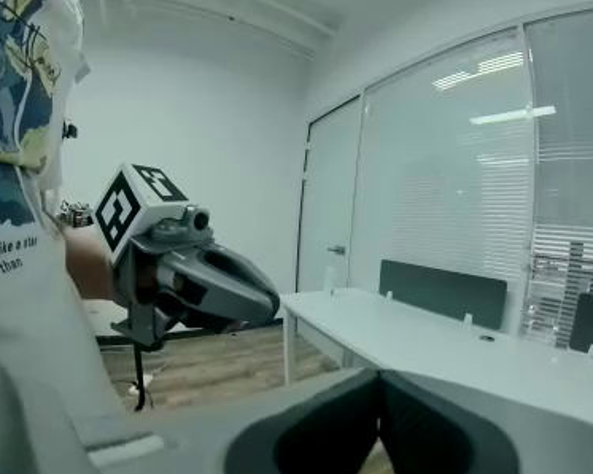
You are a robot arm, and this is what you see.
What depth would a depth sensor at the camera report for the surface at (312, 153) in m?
approximately 2.42m

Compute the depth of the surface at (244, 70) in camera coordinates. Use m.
approximately 2.46m

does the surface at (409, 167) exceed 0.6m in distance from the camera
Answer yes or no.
yes

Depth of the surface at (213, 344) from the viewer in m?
approximately 2.32m

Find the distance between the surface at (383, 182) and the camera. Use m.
approximately 1.48m

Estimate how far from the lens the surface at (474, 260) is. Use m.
approximately 0.89m

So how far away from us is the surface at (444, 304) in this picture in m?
approximately 1.00m

